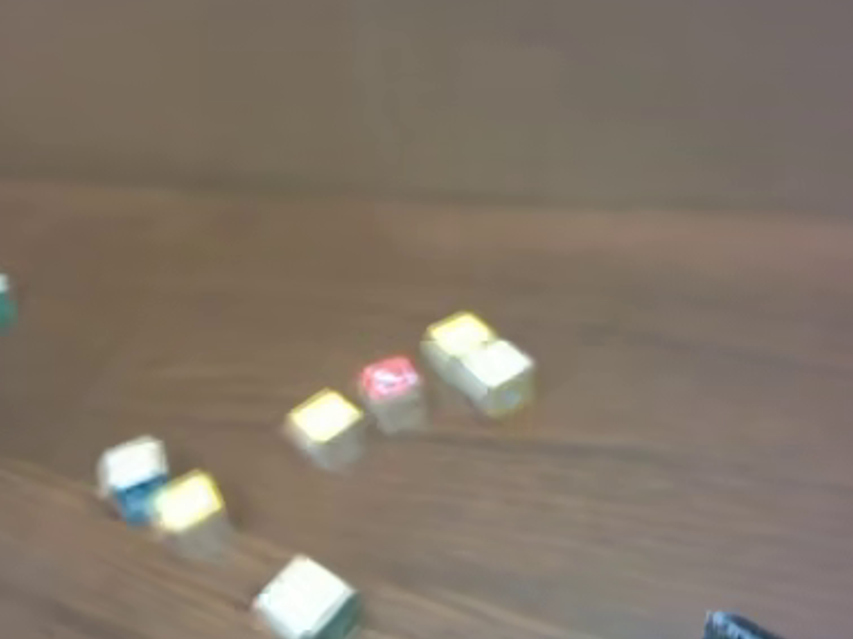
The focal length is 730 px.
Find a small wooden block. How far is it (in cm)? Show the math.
Position in the image: (190, 513)
Edge pixels: (191, 473), (191, 556)
Size in pixels = 556 − 473 = 83 px
Physical size ≈ 4.5 cm
Depth = focal length × physical size / size in pixels = 730 × 4.5 / 83 = 39.6 cm
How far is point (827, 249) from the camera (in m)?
0.49
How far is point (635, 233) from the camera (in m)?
0.55
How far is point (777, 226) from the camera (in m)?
0.52
